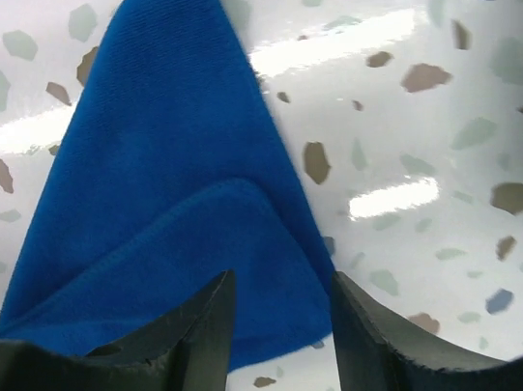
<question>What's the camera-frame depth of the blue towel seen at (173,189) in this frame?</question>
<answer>18.7 centimetres</answer>
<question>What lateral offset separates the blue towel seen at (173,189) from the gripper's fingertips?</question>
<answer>left: 5.4 centimetres</answer>
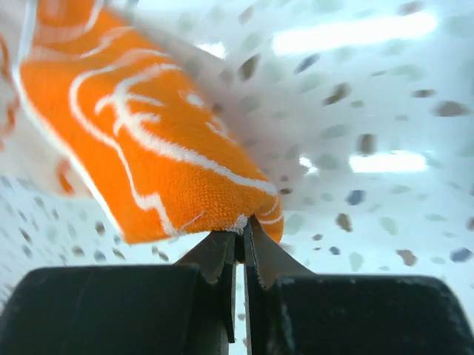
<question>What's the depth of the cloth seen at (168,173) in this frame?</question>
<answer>13.7 centimetres</answer>
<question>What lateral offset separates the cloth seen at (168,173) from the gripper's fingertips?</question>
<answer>left: 3.4 centimetres</answer>
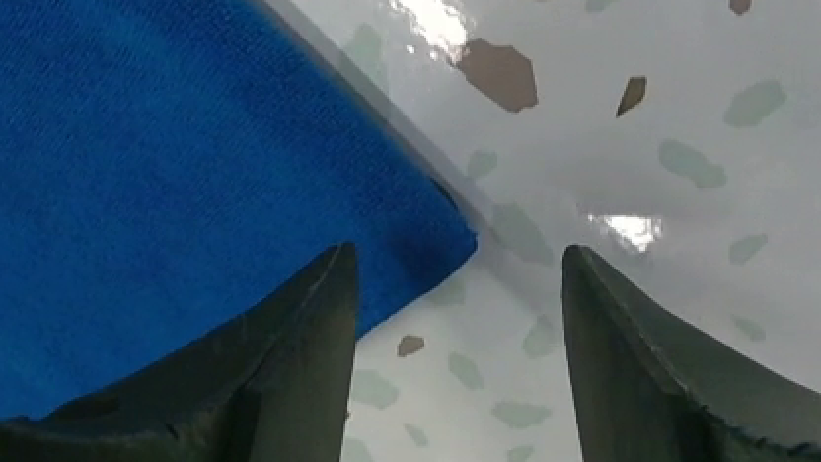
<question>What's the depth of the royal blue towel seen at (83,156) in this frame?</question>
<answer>18.1 centimetres</answer>
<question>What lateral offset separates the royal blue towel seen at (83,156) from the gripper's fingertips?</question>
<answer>left: 8.8 centimetres</answer>
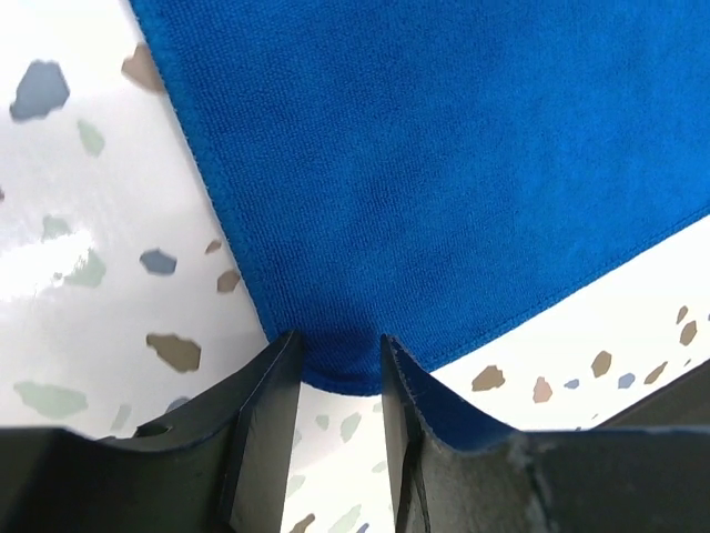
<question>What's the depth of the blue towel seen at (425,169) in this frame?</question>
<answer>14.4 centimetres</answer>
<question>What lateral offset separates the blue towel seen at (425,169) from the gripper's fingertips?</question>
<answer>right: 3.0 centimetres</answer>
